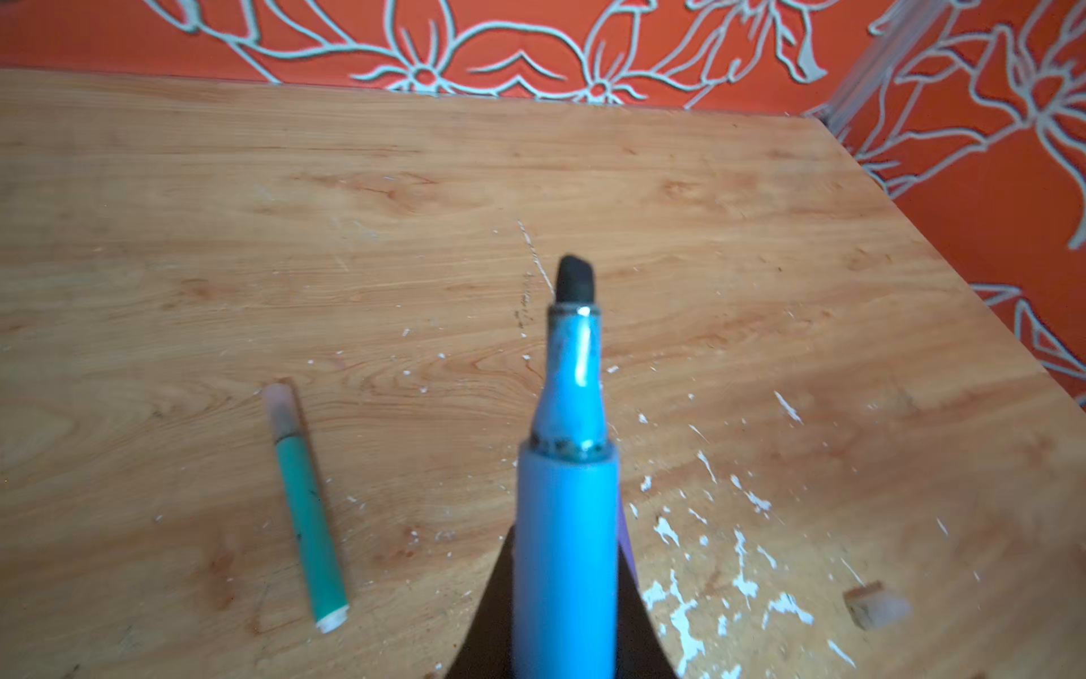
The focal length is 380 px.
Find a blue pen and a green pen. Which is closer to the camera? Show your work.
Blue pen: pixel (567, 468), depth ~ 5.1 cm
Green pen: pixel (330, 604), depth ~ 19.3 cm
Comparison: 5.1 < 19.3
Answer: blue pen
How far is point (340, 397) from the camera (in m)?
0.256
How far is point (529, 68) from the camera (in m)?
0.486
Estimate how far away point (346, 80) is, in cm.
43.8
